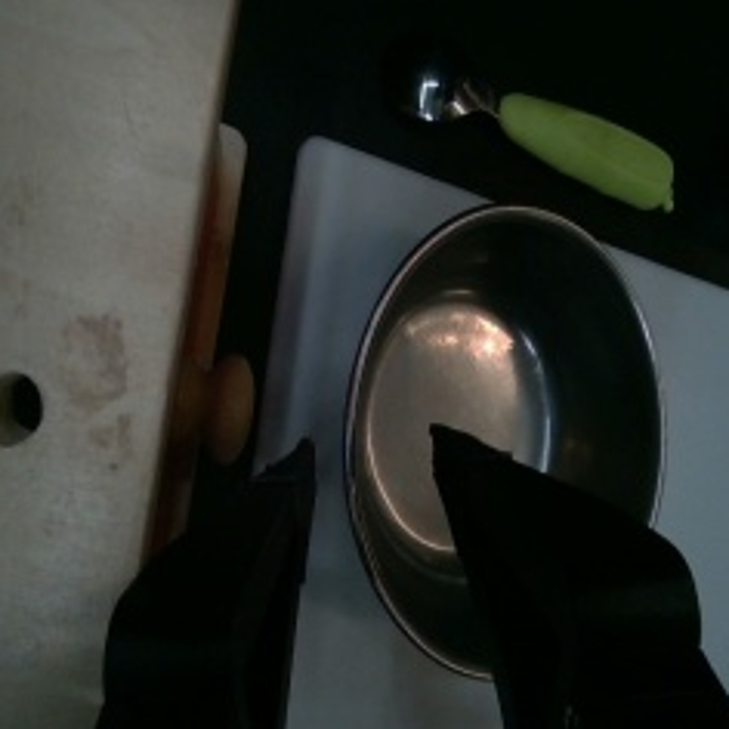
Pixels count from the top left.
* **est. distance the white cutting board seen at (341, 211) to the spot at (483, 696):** 7 inches.
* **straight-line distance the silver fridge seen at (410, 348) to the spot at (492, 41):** No silver fridge in this image.
